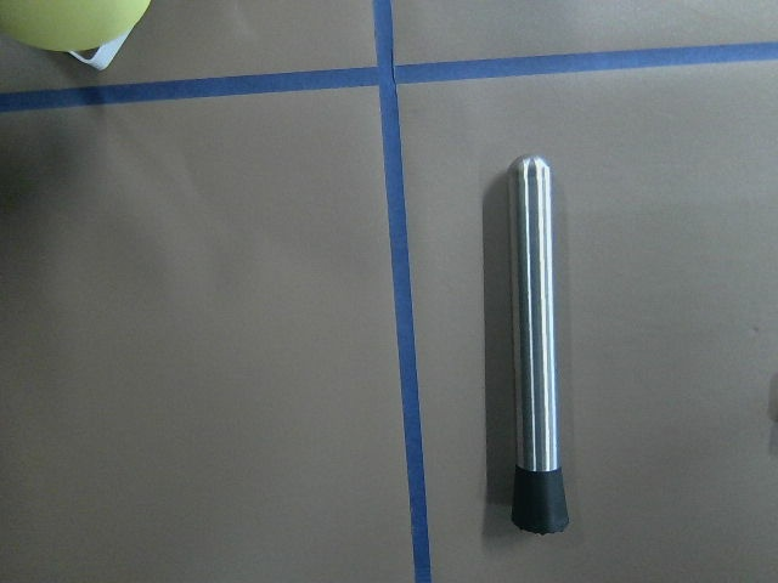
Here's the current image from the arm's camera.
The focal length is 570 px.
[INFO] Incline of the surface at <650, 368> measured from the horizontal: 0°
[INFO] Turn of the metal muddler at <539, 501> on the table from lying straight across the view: 89°
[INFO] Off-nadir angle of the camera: 6°
